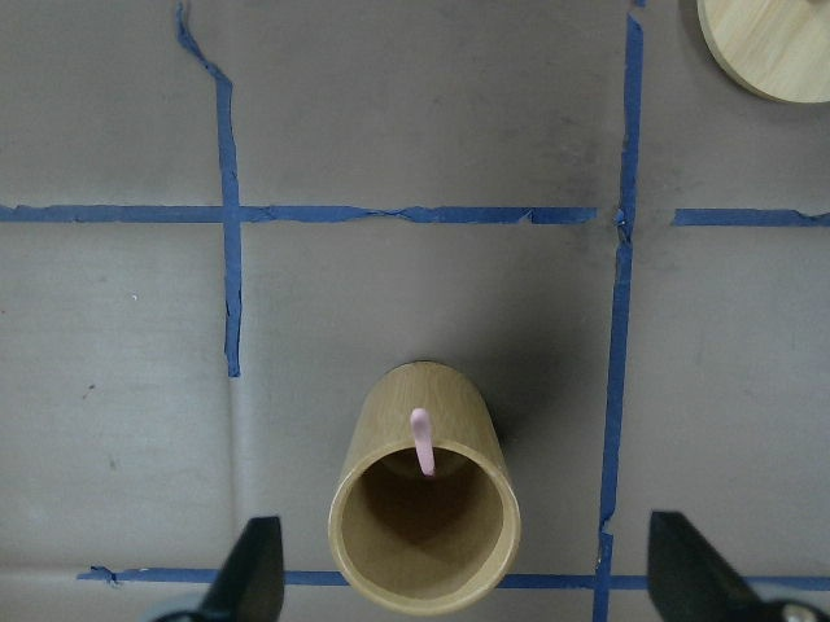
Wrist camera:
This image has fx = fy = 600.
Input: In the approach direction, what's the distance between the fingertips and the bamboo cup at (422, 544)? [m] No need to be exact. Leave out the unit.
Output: 0.14
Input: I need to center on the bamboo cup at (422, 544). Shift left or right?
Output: left
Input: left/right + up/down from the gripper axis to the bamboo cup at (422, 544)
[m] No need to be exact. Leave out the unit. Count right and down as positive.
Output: -0.01, 0.08
